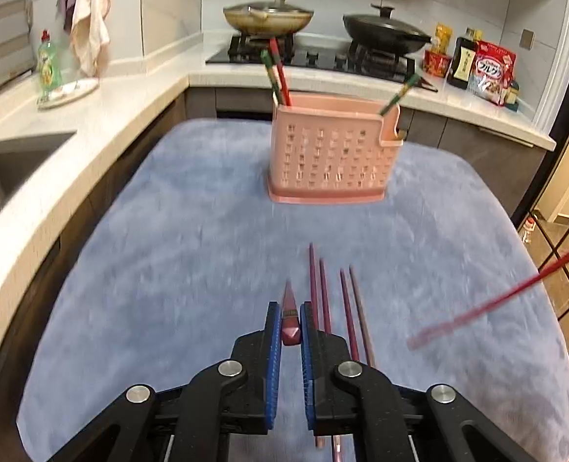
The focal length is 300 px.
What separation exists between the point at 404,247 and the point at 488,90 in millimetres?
1019

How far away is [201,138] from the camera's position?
562 millimetres

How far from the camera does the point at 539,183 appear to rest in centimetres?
91.6

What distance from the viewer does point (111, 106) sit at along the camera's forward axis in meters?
0.551

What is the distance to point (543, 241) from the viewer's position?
1023 millimetres

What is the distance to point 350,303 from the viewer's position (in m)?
0.324

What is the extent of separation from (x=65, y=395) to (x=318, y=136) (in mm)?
416

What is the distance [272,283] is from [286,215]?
0.117 metres

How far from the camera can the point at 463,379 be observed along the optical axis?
25.8 cm

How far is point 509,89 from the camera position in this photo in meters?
0.882

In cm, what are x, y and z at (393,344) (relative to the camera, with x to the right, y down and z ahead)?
(11.6, 12.1, 29.0)

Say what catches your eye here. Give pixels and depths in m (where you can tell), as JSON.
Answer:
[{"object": "pink perforated utensil basket", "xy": [331, 154], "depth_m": 0.389}, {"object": "blue cloth", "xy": [192, 257], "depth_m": 0.350}, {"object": "dark red chopstick", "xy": [290, 306]}]

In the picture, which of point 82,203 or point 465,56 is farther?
point 465,56

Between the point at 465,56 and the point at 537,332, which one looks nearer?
the point at 537,332

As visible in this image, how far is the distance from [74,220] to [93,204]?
0.209 feet

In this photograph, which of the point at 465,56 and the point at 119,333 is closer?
the point at 119,333

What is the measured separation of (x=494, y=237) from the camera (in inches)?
16.81

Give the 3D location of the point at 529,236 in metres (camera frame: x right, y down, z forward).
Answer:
(1.241, 0.026, 1.160)
